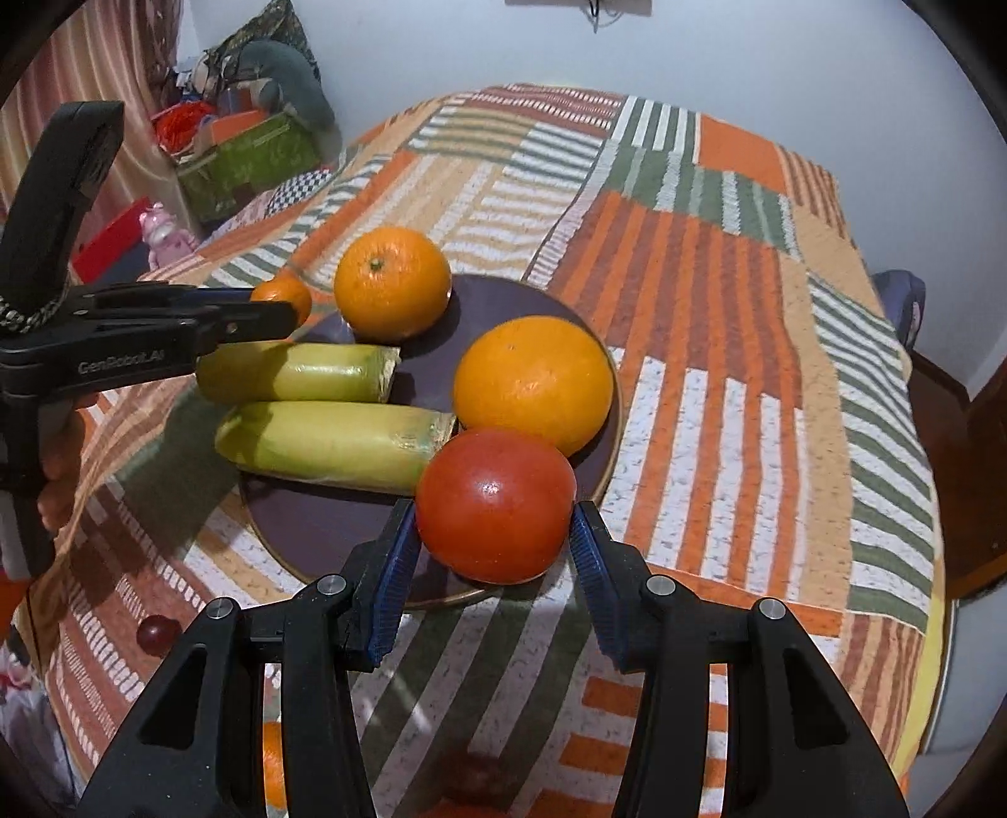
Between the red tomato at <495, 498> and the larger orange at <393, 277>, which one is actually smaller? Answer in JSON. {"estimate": "red tomato"}
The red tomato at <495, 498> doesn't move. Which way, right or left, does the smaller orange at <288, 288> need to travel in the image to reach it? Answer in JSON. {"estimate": "right"}
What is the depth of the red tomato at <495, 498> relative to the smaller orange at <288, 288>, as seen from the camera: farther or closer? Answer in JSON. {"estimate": "closer"}
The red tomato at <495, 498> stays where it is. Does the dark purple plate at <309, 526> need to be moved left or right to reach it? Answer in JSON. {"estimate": "right"}
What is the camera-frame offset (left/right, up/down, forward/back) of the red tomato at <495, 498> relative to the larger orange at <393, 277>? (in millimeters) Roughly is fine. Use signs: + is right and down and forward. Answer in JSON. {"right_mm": 51, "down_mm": 92, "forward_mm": -84}
